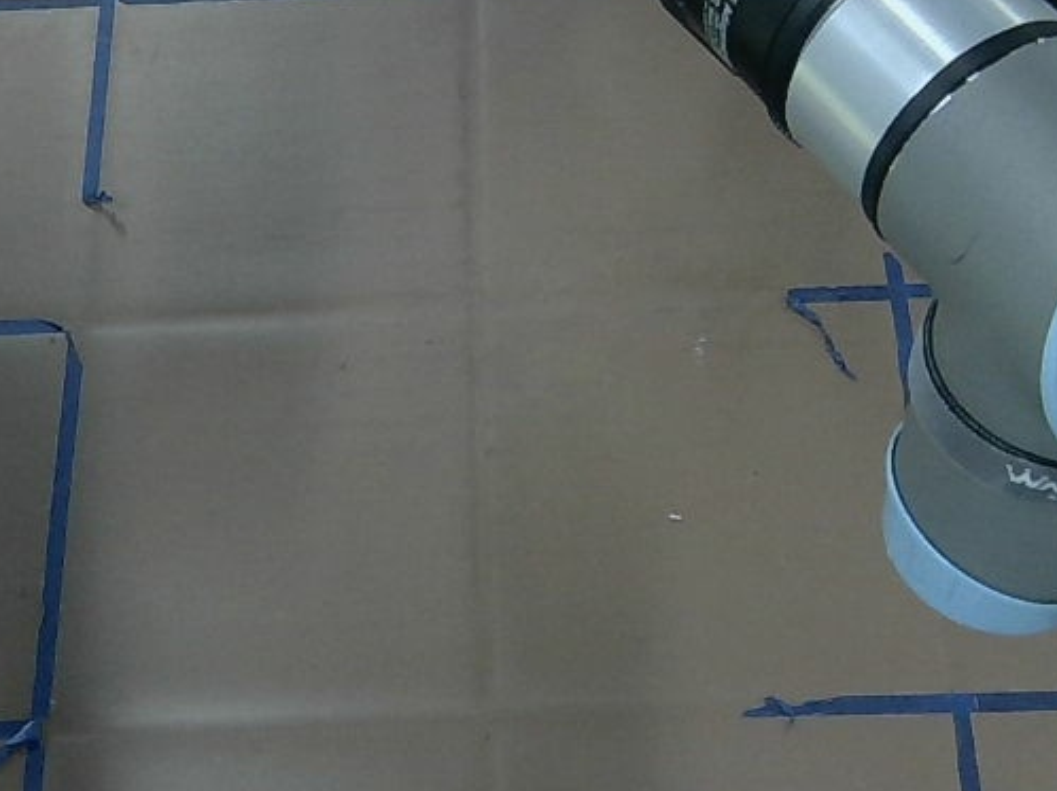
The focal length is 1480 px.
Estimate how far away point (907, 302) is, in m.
0.873
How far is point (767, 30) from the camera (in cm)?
43.1
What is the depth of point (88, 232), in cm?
91.8
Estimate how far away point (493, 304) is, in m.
0.885
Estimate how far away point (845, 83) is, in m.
0.405
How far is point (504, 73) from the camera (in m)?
0.951
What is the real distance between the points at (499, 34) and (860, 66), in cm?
58.0
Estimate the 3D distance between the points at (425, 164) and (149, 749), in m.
0.383
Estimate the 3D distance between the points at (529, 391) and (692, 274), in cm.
12.2
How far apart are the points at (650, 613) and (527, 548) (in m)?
0.076
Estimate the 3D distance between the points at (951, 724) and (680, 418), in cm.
21.5
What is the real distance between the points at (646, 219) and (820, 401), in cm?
15.3
